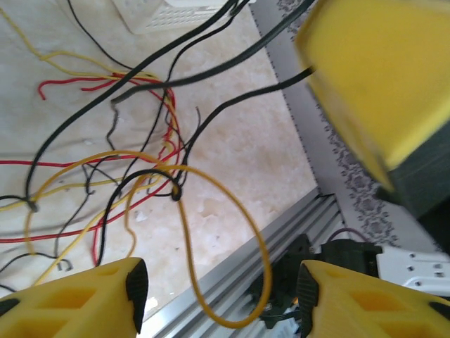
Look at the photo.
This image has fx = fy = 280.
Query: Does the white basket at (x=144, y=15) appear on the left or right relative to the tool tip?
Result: left
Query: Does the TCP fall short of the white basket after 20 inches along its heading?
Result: no
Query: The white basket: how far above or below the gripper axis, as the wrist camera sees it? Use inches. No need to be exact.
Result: up 4 inches
